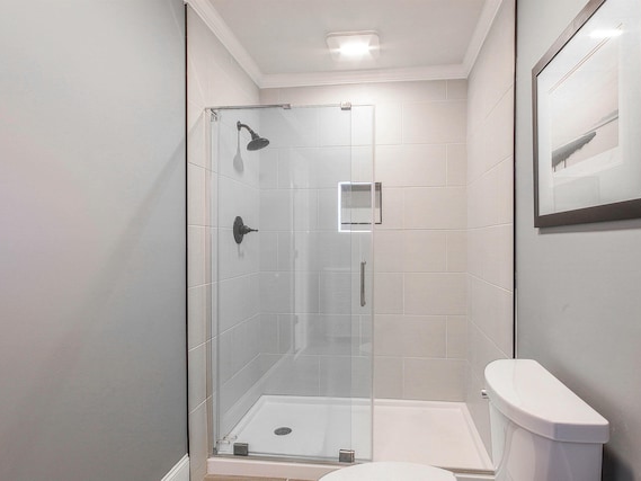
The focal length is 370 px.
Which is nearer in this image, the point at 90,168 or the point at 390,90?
the point at 90,168

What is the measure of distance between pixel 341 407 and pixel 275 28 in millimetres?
2165

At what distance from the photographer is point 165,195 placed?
1.65 m

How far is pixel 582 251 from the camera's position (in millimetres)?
1062

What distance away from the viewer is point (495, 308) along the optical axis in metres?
1.91

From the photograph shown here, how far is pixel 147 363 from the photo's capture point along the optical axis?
150 cm

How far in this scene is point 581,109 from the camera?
106cm

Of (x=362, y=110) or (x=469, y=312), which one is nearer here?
(x=362, y=110)

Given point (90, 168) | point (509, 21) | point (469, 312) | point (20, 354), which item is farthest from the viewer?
point (469, 312)

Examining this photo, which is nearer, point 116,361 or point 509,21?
point 116,361

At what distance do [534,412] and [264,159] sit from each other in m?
1.67

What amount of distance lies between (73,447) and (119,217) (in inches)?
29.1

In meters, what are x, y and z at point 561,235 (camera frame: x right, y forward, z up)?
(0.78, 1.20, 0.01)

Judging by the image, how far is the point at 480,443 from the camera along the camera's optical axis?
210cm

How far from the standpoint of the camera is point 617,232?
0.89 meters

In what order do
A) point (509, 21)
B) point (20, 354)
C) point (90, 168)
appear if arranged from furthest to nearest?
1. point (509, 21)
2. point (90, 168)
3. point (20, 354)

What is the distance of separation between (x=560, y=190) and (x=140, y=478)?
185 cm

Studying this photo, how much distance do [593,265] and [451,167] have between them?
1757mm

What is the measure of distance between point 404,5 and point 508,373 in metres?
1.80

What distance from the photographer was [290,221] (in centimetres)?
207

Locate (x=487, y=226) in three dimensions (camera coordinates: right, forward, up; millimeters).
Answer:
(940, 2090, 76)

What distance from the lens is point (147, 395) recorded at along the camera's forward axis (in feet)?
4.92

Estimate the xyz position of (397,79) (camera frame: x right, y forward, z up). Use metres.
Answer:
(0.55, 2.68, 1.16)
